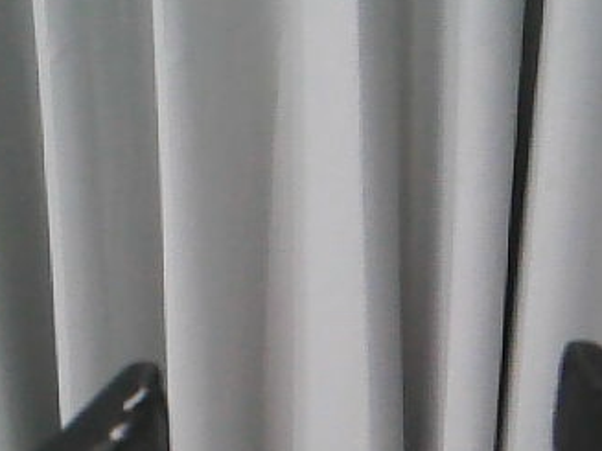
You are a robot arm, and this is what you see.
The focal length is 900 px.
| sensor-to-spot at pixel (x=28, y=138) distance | 72.9 cm |
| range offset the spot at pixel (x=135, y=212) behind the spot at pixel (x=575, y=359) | 59.0 cm |
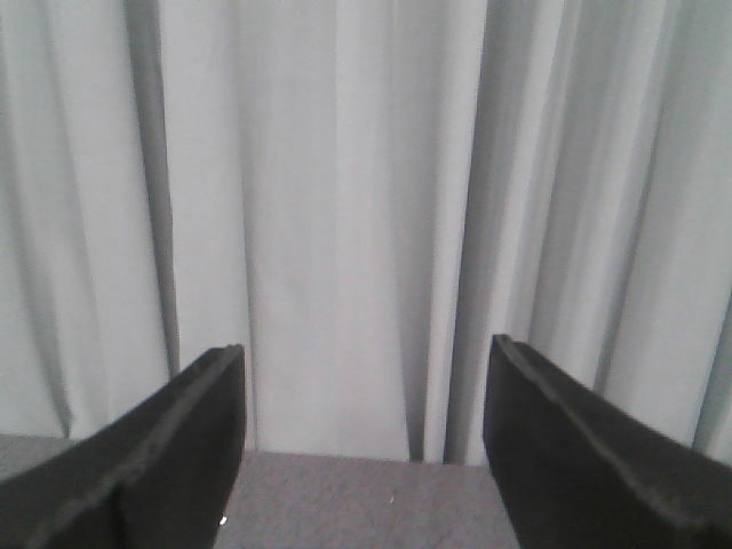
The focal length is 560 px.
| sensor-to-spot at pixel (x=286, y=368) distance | 67.9 cm |
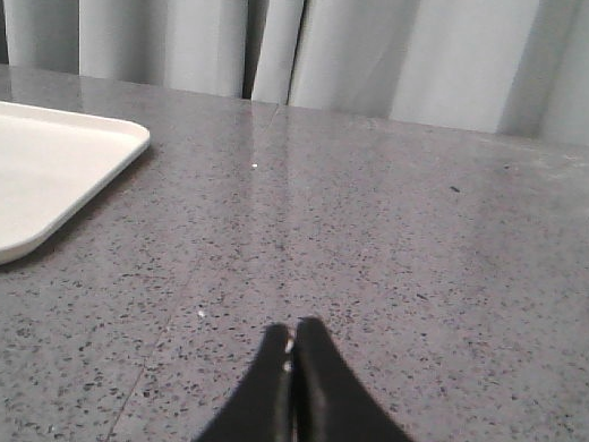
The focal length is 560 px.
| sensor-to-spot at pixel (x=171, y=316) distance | 26.1 cm |
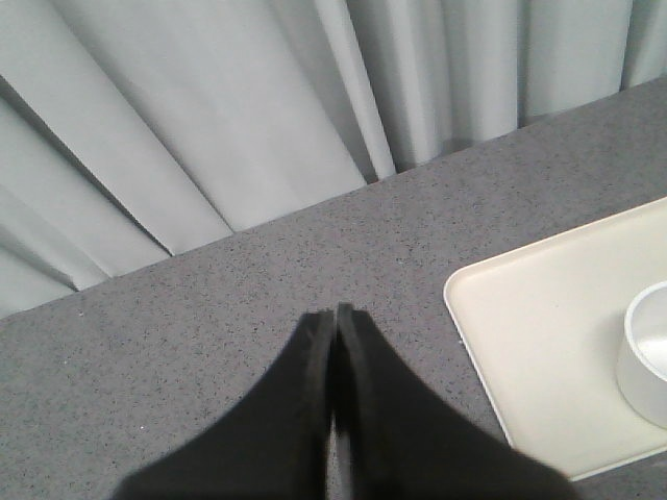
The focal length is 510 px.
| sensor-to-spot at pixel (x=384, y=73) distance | 60.4 cm |
